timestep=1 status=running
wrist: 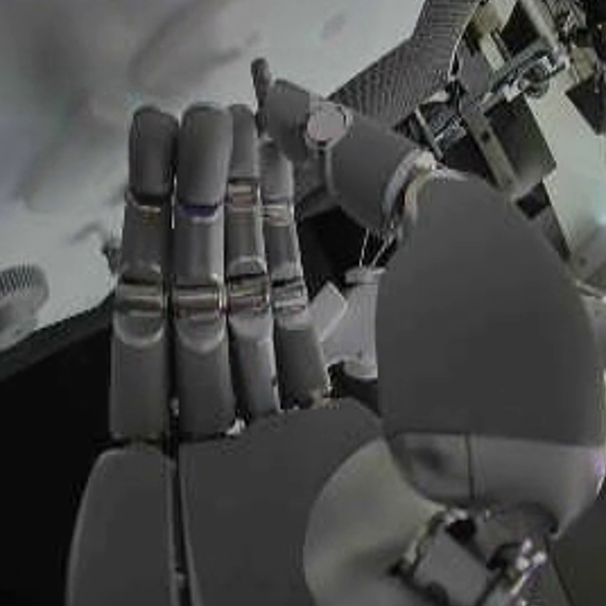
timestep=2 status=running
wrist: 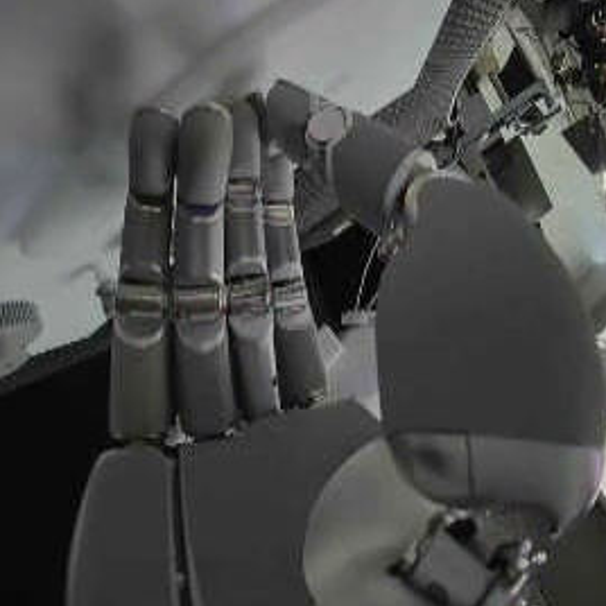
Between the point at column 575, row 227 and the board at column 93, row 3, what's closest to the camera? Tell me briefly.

The board at column 93, row 3 is in front.

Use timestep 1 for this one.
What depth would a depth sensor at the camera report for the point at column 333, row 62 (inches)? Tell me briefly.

I'd estimate 6.7 in.

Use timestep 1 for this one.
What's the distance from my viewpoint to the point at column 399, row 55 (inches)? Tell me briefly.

Its depth is about 9.3 in.

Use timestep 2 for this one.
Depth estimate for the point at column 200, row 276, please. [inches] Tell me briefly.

It's 3.5 in away.

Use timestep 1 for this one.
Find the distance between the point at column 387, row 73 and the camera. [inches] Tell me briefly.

About 10.5 in.

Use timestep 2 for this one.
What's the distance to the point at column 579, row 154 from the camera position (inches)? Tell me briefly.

Looks like 75.0 in.

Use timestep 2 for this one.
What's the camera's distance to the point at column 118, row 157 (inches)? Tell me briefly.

It's 3.9 in away.

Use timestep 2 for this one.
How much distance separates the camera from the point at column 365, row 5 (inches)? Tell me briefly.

Close to 3.7 in.

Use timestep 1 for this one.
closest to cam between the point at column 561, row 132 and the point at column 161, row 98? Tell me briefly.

The point at column 161, row 98 is closest.

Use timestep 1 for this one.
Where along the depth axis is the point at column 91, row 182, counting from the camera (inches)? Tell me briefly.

It's roughly 4.9 in from the lens.

